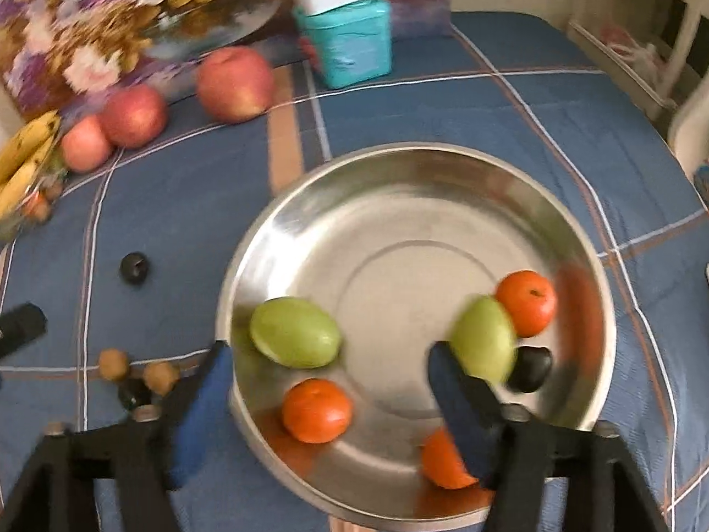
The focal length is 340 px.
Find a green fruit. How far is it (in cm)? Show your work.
Position in the image: (291, 331)
Opposite edges: (253, 313), (338, 352)
Apparent span = √((338 − 253)² + (352 − 313)²) = 94 px
Real span ≈ 5.1 cm
Distance from the camera = focal length × real span / apparent span = 340 × 5.1 / 94 = 18.4 cm
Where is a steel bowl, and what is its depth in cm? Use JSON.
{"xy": [391, 234], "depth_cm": 22.3}
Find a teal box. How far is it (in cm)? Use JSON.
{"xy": [346, 43], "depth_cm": 25.9}
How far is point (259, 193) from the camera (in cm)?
24.9
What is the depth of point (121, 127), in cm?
29.1
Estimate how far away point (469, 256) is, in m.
0.207
